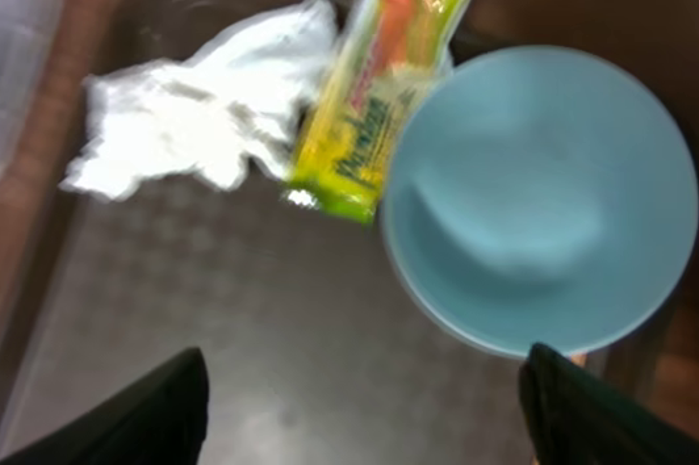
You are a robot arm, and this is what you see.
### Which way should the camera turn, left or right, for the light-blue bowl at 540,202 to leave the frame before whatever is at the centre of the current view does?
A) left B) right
A

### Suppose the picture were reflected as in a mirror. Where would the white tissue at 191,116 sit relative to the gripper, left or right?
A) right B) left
A

